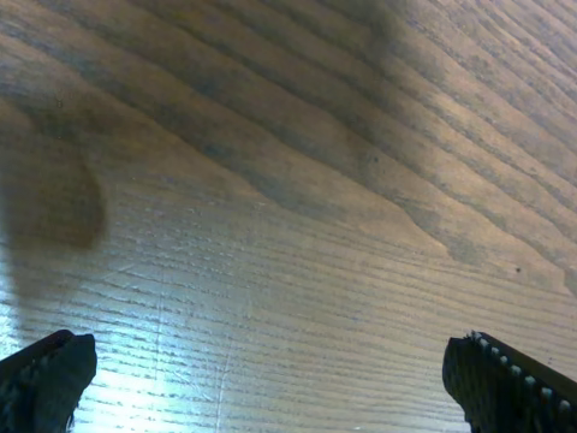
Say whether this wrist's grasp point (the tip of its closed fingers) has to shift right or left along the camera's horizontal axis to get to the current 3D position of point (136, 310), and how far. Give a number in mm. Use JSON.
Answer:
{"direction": "left", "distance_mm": 45}

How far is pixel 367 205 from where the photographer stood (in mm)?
152

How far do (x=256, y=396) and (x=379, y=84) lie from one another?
0.413 feet

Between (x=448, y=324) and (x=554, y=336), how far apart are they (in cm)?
7.5

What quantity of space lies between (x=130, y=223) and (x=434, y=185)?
118mm

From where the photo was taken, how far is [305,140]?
138 millimetres

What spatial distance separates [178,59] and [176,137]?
0.02 metres

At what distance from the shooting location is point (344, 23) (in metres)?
0.14

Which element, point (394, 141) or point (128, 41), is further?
point (394, 141)

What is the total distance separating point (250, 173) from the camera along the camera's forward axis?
5.22 inches

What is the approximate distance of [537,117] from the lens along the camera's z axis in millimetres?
177

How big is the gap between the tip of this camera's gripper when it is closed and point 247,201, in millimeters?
56

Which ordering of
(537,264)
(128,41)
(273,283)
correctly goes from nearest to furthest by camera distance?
(128,41) < (273,283) < (537,264)

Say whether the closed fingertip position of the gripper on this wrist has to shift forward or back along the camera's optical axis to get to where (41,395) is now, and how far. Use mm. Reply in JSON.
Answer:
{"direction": "back", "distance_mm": 17}

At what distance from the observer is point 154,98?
117mm

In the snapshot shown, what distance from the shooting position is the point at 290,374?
15.3 cm

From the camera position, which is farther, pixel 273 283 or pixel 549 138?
pixel 549 138

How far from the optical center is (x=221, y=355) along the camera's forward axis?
0.14m

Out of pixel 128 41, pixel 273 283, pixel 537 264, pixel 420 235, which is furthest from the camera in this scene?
pixel 537 264

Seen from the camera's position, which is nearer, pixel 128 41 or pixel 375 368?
pixel 128 41

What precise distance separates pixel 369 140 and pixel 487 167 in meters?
0.06

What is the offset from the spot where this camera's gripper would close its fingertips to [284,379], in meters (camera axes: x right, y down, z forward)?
(0.003, 0.030, 0.057)

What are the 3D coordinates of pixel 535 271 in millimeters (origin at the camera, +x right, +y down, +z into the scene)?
(120, 27, 194)

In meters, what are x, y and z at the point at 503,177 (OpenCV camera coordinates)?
(0.094, -0.017, 0.175)

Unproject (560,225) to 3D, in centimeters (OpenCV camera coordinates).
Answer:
(13.3, 0.4, 19.5)

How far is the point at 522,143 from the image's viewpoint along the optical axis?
176 mm
